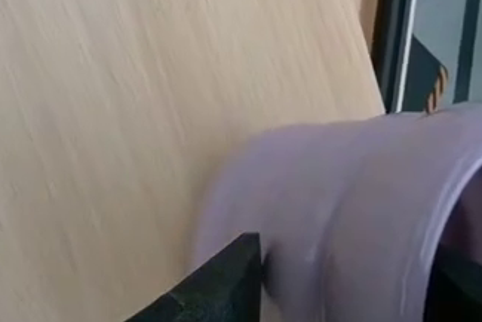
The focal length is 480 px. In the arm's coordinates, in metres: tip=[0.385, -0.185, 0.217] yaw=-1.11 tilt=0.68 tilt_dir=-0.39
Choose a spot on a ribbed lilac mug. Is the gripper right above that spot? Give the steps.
Ribbed lilac mug: at (414, 239)
Where the gripper would land: (205, 229)
Error right in the picture ≈ -0.004 m
Error up in the picture ≈ 0.004 m
Picture right, in the arm's axes = (cos(yaw), sin(yaw)) = (cos(-1.11), sin(-1.11)) = (0.445, -0.896)
Picture up, in the arm's axes = (-sin(yaw), cos(yaw)) = (0.896, 0.445)
Move = error right × picture right + error up × picture up = -0.004 × (0.445, -0.896) + 0.004 × (0.896, 0.445) = (0.002, 0.005) m
Goal = tip + move = (0.385, -0.185) + (0.002, 0.005) = (0.387, -0.180) m
Distance to move = √(0.002² + 0.005²) = 0.005 m
Lined up (within 0.02 m)? 0.005 < 0.02, so yes
